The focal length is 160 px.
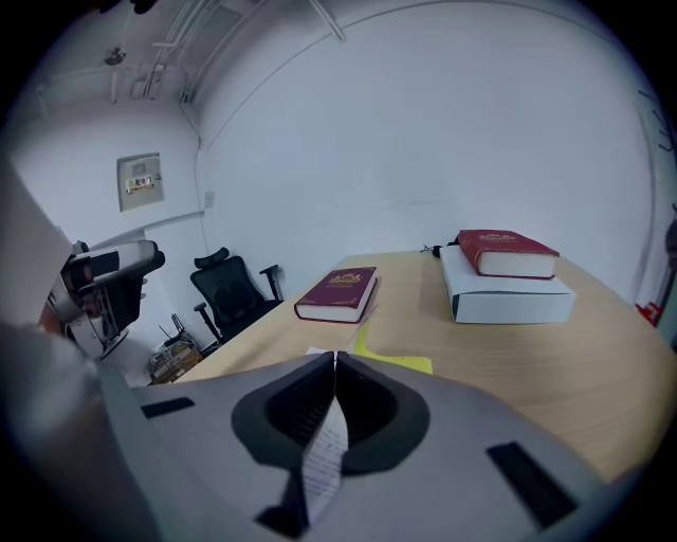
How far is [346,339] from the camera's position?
282 millimetres

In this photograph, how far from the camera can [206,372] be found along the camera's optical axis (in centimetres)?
24.0

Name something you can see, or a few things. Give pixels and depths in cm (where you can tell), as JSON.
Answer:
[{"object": "printed page", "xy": [323, 454]}, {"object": "counter", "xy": [518, 361]}, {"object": "maroon book", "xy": [339, 292], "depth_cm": 37.3}]

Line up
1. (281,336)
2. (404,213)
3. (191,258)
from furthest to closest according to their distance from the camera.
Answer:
(191,258) → (404,213) → (281,336)

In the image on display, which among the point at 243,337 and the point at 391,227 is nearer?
the point at 243,337

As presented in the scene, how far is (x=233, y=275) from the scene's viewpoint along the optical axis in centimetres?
132.6

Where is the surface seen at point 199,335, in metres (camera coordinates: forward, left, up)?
(1.265, 1.407, -0.621)

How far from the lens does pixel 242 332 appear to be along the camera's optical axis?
1.193ft

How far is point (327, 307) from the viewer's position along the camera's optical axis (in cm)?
33.0

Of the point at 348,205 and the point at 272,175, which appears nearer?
the point at 348,205

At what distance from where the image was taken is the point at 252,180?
1.006 meters

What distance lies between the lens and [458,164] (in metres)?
0.484

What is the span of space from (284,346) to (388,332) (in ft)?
0.667

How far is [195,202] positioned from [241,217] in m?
0.681

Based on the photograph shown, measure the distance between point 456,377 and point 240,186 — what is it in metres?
1.566

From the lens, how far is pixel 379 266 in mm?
625

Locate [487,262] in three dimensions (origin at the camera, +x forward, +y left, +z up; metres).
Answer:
(0.226, -0.268, 0.021)

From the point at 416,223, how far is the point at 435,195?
0.151 m
